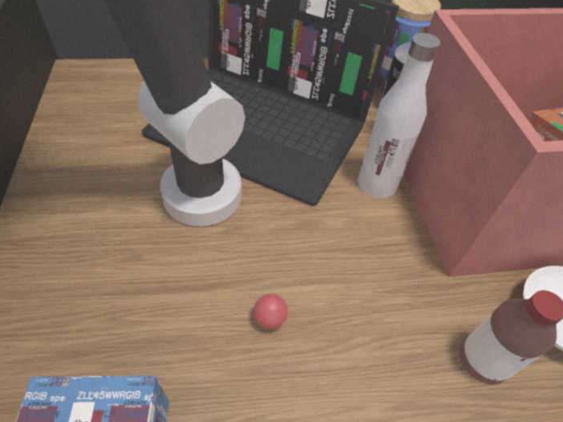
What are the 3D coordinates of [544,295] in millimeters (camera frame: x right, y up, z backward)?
(239, -77, -390)

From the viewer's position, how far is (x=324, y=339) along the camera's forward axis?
0.494 metres

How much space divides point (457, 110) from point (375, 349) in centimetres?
29.5

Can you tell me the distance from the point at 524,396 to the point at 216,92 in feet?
1.543

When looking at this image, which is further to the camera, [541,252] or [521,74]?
[521,74]

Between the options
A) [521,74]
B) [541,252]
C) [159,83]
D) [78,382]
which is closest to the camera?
[78,382]

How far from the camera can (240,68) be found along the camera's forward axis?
2.517 ft

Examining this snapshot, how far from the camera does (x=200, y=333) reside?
0.490m

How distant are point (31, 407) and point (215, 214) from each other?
0.961ft

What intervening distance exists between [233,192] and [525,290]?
0.383 meters

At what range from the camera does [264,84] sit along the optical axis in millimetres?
766

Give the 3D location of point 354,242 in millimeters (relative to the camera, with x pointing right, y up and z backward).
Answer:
(99, -42, -584)

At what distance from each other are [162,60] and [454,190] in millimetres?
365

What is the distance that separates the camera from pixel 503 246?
51.3 centimetres

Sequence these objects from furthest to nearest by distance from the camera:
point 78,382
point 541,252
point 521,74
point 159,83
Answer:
1. point 521,74
2. point 541,252
3. point 159,83
4. point 78,382

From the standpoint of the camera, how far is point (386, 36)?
62.8 cm

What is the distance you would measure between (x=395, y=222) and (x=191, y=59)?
353mm

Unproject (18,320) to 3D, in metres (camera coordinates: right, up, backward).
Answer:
(-0.298, -0.124, -0.488)

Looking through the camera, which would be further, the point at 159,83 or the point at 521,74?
the point at 521,74

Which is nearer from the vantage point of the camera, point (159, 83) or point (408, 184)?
point (159, 83)

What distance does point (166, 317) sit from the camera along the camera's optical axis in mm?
500

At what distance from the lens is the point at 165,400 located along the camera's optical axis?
42.2 cm

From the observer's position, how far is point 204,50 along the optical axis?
1.978m
